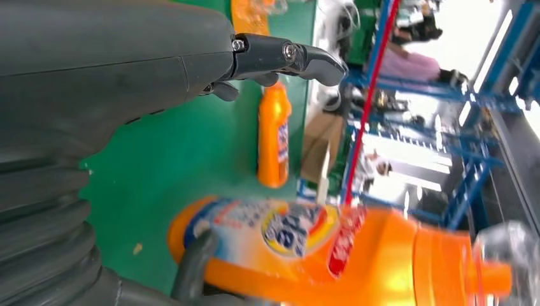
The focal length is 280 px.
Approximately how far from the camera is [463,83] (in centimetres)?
208.9

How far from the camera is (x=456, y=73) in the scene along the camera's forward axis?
6.836ft
